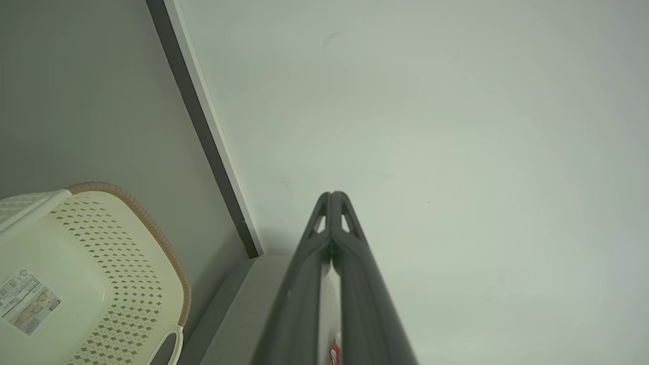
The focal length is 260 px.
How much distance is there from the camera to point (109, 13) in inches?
17.21

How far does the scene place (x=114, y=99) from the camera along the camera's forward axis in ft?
1.50

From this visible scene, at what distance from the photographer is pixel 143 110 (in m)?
0.52

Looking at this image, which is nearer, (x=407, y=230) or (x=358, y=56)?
(x=358, y=56)

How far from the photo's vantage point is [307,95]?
0.57 metres

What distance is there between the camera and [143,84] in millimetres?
520

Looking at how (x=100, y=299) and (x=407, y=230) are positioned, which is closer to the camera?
(x=100, y=299)

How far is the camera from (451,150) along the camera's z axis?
60.5 cm

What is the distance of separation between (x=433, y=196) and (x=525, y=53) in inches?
13.80

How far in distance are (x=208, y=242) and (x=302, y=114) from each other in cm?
45.1

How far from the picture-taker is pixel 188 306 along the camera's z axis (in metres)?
0.43

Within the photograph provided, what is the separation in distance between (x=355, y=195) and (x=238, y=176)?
1.157 ft

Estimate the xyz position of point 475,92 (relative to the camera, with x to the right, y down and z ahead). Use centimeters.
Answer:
(31.4, -18.8, 52.3)

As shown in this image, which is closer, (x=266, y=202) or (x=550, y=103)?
(x=550, y=103)

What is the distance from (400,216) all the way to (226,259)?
21.77 inches

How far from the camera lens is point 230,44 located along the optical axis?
521 mm

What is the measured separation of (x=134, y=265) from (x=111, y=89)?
0.32 metres

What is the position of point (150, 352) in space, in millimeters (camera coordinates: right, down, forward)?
(-274, 269, 379)

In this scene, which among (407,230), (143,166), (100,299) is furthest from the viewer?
(407,230)

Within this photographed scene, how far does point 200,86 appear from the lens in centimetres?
58.6

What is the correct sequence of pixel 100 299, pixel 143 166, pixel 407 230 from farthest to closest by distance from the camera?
pixel 407 230
pixel 143 166
pixel 100 299

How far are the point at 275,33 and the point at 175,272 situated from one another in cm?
48.2

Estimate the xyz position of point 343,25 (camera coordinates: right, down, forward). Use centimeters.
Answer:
(3.6, -29.3, 47.7)
